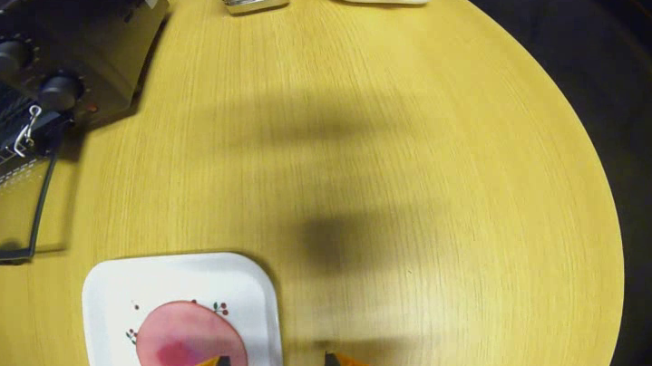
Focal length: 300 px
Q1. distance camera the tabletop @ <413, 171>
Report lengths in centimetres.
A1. 19.9 cm

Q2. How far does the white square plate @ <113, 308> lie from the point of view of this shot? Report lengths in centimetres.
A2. 16.8 cm

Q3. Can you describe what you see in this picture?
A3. A wooden table with a curved edge holds a white square plate with a round pink item on it, a black appliance with knobs at the upper left, and a couple of objects partly visible at the top edge.

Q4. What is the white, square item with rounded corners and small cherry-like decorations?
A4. It is a plate.

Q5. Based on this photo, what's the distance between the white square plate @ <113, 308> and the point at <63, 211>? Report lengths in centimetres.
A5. 12.8 cm

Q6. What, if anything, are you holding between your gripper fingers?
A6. Nothing that can be seen

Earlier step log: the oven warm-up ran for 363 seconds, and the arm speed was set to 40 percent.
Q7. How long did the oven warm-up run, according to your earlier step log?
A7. The oven warm-up ran for 363 seconds.

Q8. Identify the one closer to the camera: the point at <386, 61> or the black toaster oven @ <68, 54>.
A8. the black toaster oven @ <68, 54>

